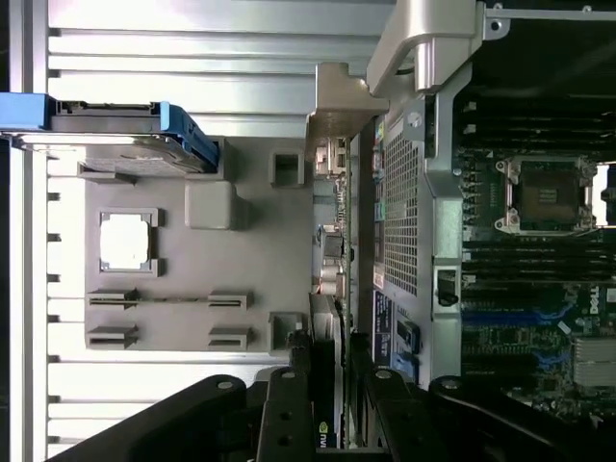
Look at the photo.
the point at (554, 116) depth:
35.6 centimetres
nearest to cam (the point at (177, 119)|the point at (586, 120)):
The point at (177, 119)
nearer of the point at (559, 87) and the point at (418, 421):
The point at (418, 421)
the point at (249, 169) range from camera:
36.5 centimetres
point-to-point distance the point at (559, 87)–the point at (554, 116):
3.2 centimetres
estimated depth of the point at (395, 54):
23.0 centimetres
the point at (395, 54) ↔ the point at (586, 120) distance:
24.7 centimetres
